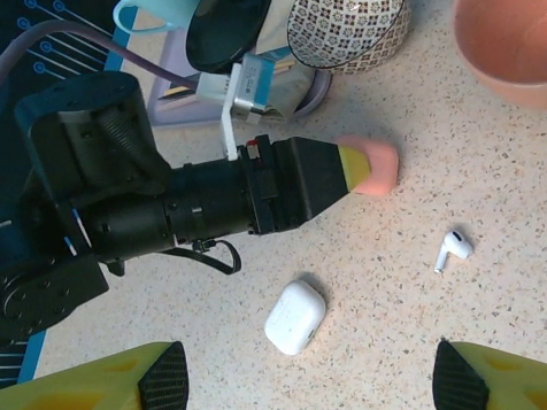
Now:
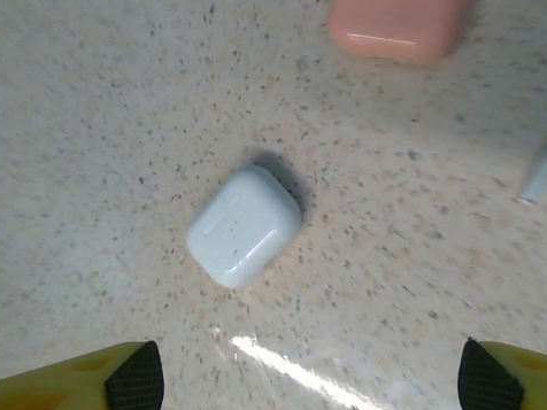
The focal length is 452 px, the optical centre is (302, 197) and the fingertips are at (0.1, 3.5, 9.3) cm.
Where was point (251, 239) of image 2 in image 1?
[297, 320]
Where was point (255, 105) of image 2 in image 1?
[297, 247]
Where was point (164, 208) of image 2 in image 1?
[254, 317]
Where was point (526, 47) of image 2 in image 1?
[425, 190]
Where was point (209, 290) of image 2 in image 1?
[282, 363]
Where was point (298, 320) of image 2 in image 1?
[333, 372]
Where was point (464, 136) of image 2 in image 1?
[403, 242]
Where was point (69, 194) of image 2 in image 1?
[201, 320]
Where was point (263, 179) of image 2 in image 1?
[302, 286]
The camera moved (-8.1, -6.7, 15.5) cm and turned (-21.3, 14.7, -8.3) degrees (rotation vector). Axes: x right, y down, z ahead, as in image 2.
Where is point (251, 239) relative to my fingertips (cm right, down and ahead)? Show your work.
In image 1: (297, 320)
Lens distortion: small
Without the rotation = (297, 320) rotated by (21.3, -14.7, 8.3) degrees = (173, 139)
Disparity in y = 139 - 239 = -100 px
Pixels from centre = 139 - 197 = -58 px
Depth = (focal length × move down - pixels from centre × move ahead) / disparity = (452 × (-6.7) - (-58) × 15.5) / (-100) = (-3028.4 - (-899)) / (-100) = -2129.4 / (-100) = 21.3 cm
Right of the camera = (x - centre x) × depth / focal length = (251 - 302) × 21.3 / 452 = -2.4 cm
Down from the camera = (y - centre y) × depth / focal length = (239 - 197) × 21.3 / 452 = 2.0 cm
From the fingertips = (right, down, depth) - fingertips = (-2.4, 2.0, 21.3) - (0.1, 3.5, 9.3) = (-2.5, -1.5, 12.0) cm
Is that point where the fingertips would close? no
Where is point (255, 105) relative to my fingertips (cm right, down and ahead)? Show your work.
In image 1: (297, 247)
Lens distortion: small
Without the rotation = (297, 247) rotated by (21.3, -14.7, 8.3) degrees = (180, 64)
Disparity in x = 180 - 255 = -75 px
Pixels from centre = 180 - 302 = -122 px
Depth = (focal length × move right - pixels from centre × move ahead) / disparity = (452 × (-8.1) - (-122) × 15.5) / (-75) = (-3661.2 - (-1891)) / (-75) = -1770.2 / (-75) = 23.6 cm
Right of the camera = (x - centre x) × depth / focal length = (255 - 302) × 23.6 / 452 = -2.5 cm
Down from the camera = (y - centre y) × depth / focal length = (105 - 197) × 23.6 / 452 = -4.8 cm
From the fingertips = (right, down, depth) - fingertips = (-2.5, -4.8, 23.6) - (0.1, 3.5, 9.3) = (-2.6, -8.3, 14.3) cm
Is that point where the fingertips would close? no
